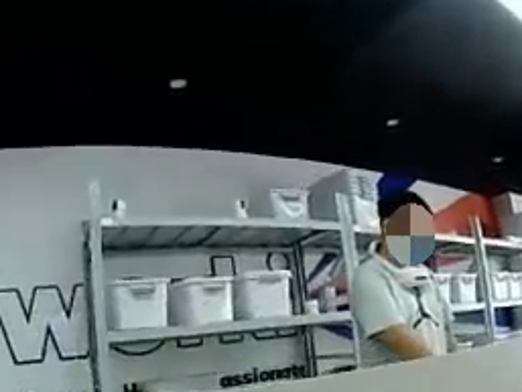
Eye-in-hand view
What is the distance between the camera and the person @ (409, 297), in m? Around 1.539 metres.
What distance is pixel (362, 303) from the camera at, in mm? 1523 millimetres or so.
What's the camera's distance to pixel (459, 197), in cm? About 416.0 centimetres from the camera.
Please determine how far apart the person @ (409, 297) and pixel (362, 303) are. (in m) They're about 0.192 metres apart.
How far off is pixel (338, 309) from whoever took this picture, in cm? That's 272.6 centimetres.
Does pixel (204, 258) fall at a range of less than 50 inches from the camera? No.
